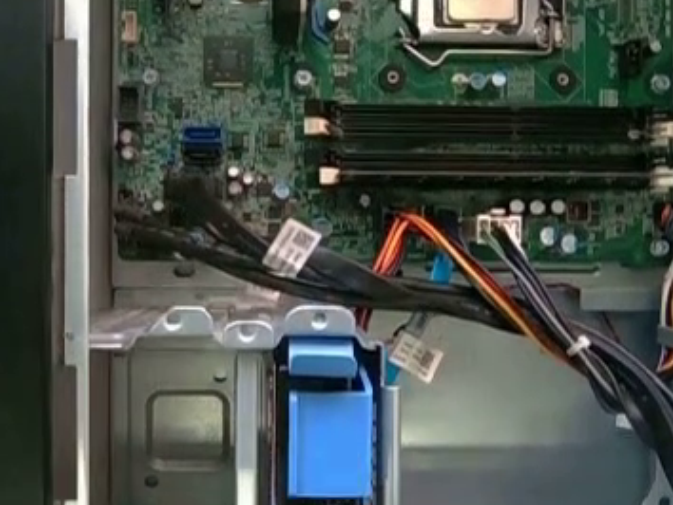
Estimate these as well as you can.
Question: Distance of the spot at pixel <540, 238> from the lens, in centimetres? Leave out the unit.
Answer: 33

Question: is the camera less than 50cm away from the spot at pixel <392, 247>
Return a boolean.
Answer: True

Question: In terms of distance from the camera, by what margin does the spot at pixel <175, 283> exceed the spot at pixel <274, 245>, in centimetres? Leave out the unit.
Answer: 7

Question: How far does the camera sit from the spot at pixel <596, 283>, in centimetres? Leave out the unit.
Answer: 35

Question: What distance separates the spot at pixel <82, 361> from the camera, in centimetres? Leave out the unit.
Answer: 17

